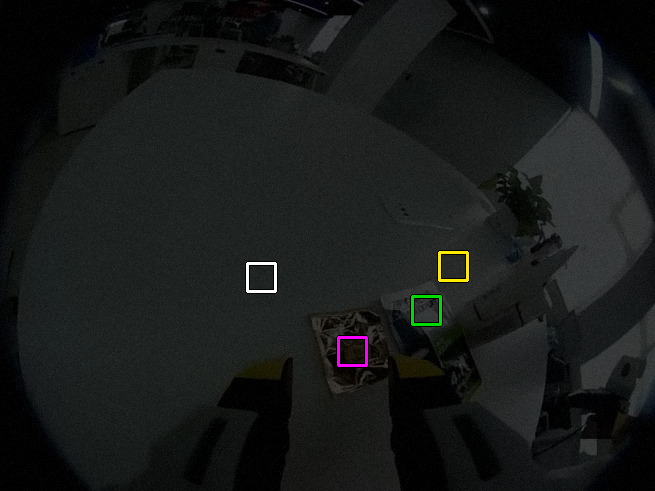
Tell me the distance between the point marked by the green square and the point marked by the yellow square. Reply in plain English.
14.8 centimetres

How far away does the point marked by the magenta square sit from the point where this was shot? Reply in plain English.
That's 14.9 centimetres.

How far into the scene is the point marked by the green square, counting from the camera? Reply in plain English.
Close to 21.0 centimetres.

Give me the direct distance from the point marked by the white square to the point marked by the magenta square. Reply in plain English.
approx 8.5 centimetres

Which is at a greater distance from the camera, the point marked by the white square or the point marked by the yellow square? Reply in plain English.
It would be the point marked by the yellow square.

